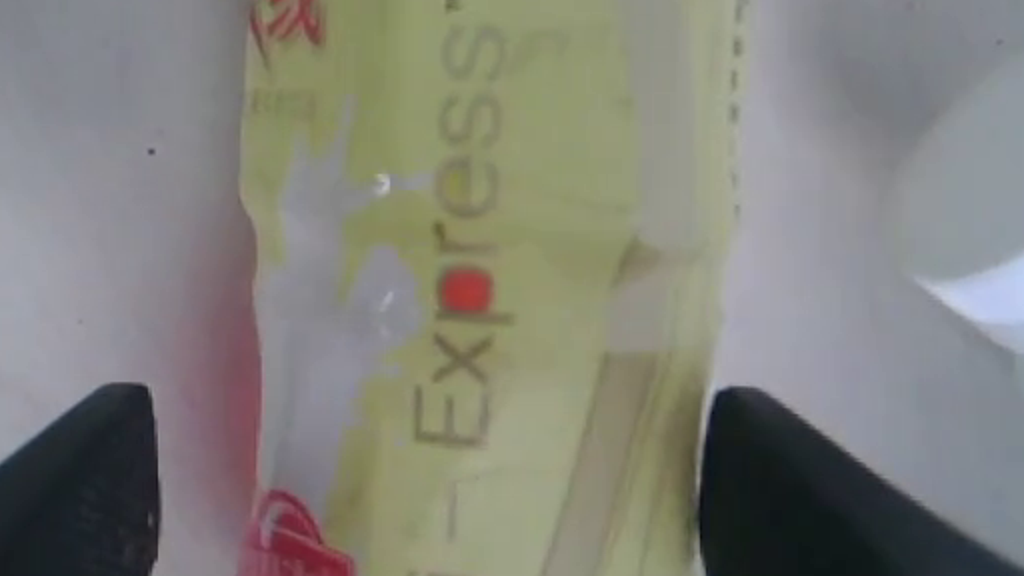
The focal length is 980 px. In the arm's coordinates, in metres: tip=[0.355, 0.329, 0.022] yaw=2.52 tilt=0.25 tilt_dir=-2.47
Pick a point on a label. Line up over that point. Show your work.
Label: pixel (481, 245)
Where the gripper would land: (422, 445)
Offset right in the image ≈ 0.005 m
Offset up in the image ≈ 0.028 m
Image right, in the arm's axes = (cos(yaw), sin(yaw)) = (cos(2.52), sin(2.52)) = (-0.813, 0.582)
Image up, in the arm's axes = (-sin(yaw), cos(yaw)) = (-0.582, -0.813)
Move = offset right × image right + offset up × image up = 0.005 × (-0.813, 0.582) + 0.028 × (-0.582, -0.813) = (-0.020, -0.020) m
Goal = tip + move = (0.355, 0.329) + (-0.020, -0.020) = (0.335, 0.309) m
Distance to move = √((-0.020)² + (-0.020)²) = 0.028 m
Lined up to begin with (within 0.02 m)? 0.028 ≥ 0.02, so no
